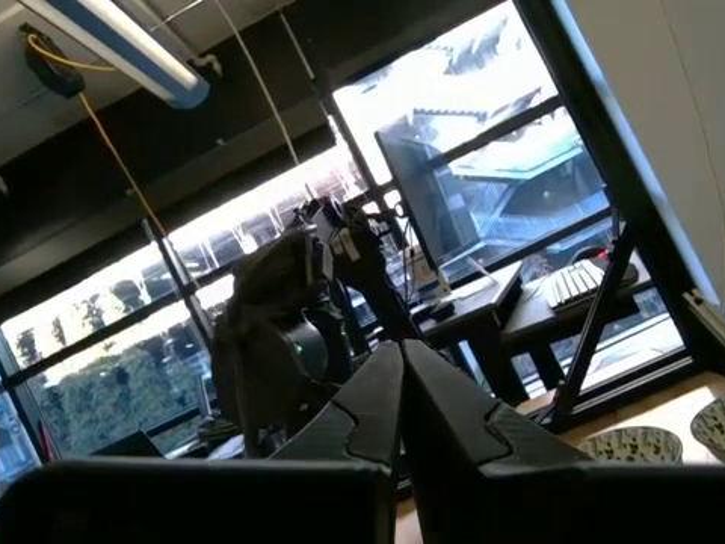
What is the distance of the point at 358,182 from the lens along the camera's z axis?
125.54 inches

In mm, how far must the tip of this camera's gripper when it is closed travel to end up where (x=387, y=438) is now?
47

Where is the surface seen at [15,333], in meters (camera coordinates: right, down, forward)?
(-2.424, 0.428, 3.357)

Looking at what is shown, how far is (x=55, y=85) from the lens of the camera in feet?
8.16

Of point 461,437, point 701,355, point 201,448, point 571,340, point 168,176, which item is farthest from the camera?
point 168,176

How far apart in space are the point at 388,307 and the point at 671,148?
2.46m

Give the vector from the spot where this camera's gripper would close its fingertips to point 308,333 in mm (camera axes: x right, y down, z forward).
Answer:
(-48, 24, 244)

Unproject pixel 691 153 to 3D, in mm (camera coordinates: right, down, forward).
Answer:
(1657, -598, 2463)

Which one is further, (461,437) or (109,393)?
(109,393)

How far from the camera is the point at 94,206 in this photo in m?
3.05

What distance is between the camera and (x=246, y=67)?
3018mm

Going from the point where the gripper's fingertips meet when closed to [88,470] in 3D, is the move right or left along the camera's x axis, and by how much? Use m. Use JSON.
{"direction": "left", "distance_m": 0.028}

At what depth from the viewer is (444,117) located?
10.250 ft

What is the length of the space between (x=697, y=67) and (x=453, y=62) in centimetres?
130.9

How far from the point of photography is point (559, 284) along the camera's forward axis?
128.0 cm

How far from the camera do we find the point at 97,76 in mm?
2762

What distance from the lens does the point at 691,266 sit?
0.68 metres

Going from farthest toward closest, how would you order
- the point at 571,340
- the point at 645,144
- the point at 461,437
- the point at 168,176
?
the point at 168,176 > the point at 645,144 > the point at 571,340 > the point at 461,437

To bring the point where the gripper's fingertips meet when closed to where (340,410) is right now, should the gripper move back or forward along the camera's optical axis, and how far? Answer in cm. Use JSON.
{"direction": "back", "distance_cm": 3.9}

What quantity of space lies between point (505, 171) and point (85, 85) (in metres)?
2.56

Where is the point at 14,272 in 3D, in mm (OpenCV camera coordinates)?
(-2261, 5, 3121)

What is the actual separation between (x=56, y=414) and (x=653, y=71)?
4206 mm

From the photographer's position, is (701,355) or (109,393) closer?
(701,355)

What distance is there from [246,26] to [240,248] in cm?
139.6

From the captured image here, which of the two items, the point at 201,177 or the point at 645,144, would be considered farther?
the point at 201,177

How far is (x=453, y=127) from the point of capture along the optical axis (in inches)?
122.94

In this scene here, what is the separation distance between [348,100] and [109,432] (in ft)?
9.05
